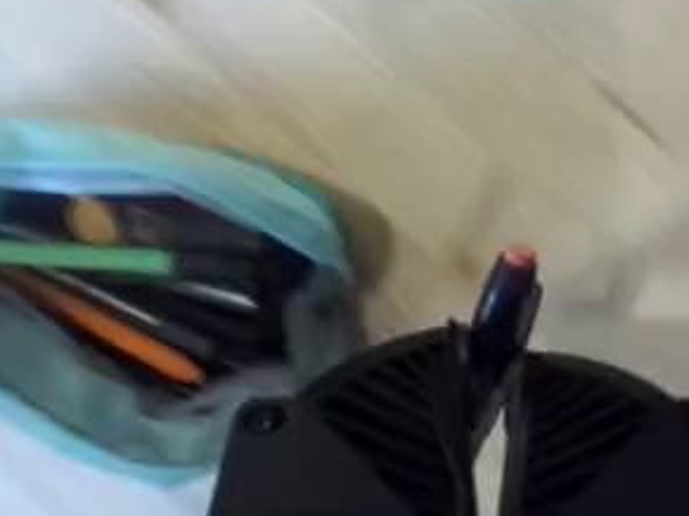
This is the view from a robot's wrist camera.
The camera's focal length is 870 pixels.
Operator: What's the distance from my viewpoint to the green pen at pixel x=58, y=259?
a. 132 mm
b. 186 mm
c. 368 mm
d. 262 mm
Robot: c
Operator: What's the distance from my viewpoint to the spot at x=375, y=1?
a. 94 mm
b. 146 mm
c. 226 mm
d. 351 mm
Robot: d
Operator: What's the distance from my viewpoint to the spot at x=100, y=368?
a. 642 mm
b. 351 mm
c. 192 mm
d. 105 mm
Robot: b
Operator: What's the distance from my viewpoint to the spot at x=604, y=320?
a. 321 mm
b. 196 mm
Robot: a
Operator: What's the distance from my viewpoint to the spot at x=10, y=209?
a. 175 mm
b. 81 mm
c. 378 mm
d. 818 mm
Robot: c
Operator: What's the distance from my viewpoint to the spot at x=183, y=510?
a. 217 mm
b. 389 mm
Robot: b
